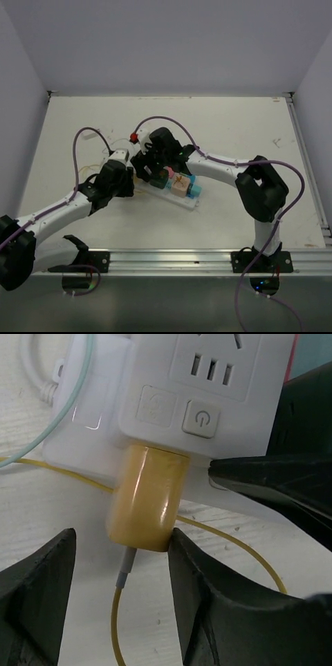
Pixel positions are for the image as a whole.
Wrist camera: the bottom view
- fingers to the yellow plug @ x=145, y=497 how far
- 3.1 cm
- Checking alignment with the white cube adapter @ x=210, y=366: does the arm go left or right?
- right
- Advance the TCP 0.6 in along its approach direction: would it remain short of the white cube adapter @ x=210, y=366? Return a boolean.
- true
